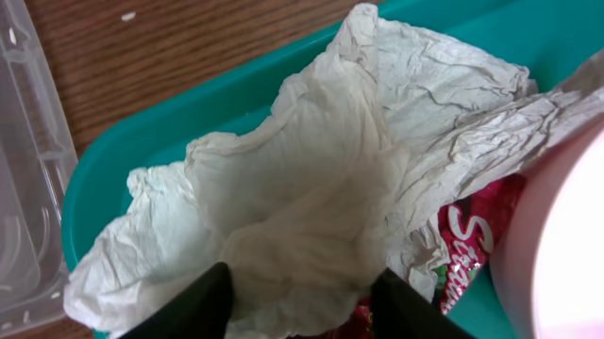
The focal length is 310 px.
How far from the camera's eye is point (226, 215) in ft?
0.32

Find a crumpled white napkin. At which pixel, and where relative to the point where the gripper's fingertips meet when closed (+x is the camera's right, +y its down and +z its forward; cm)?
(321, 188), offset (0.6, -2.9, -0.7)

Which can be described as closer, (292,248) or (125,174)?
(292,248)

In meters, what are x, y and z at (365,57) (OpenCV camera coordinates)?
(0.019, -0.034, 0.093)

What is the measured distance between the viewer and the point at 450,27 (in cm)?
11.9

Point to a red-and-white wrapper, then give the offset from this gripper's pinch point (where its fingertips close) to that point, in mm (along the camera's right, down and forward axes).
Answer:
(468,250), offset (52, -9, -2)

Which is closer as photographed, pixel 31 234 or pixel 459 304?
pixel 459 304

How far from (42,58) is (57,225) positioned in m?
0.08

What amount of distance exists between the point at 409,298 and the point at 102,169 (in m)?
0.13

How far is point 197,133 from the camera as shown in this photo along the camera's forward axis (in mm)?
133

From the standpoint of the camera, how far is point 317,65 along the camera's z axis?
9.2 cm

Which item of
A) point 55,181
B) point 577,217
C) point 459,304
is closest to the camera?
point 577,217

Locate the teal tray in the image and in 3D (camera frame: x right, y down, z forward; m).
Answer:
(104, 179), at (-0.085, 0.004, 0.130)

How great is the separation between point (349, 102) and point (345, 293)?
2.12 inches

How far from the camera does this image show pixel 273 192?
9.5cm

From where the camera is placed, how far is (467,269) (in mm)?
93

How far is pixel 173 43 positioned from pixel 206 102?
40 millimetres

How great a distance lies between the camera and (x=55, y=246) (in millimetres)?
144

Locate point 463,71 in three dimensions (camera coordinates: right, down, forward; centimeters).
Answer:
(5.4, -3.4, 10.3)

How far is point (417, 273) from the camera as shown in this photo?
9.2 centimetres
